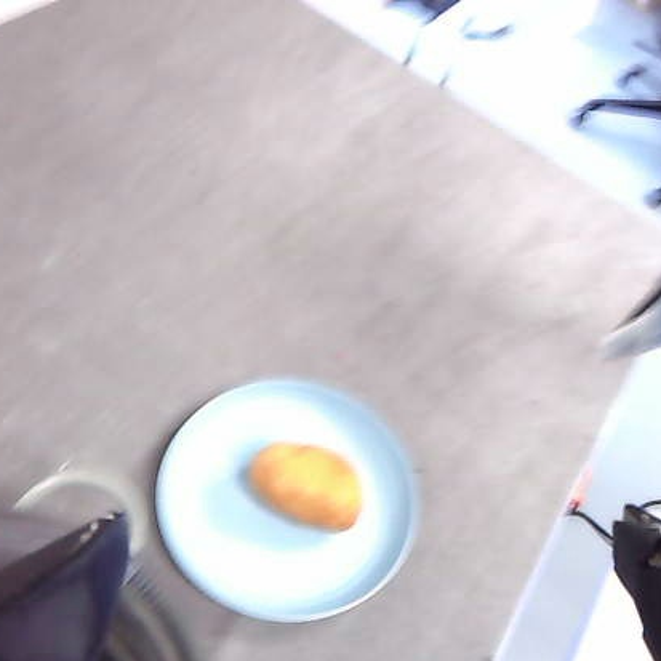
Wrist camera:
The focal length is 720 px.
From the hand's current position, the plate at pixel (221, 552) is to the left.
The remaining forward travel before the fingers are even with the plate at pixel (221, 552) is 0.350 m.
